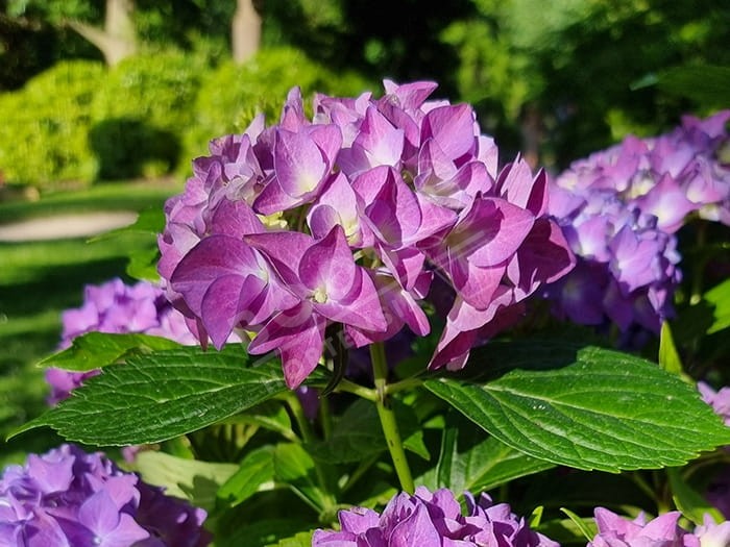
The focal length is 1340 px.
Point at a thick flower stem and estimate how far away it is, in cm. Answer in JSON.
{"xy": [389, 418], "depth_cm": 48.0}
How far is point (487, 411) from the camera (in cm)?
45.2
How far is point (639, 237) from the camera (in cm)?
60.0
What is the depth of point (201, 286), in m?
0.431
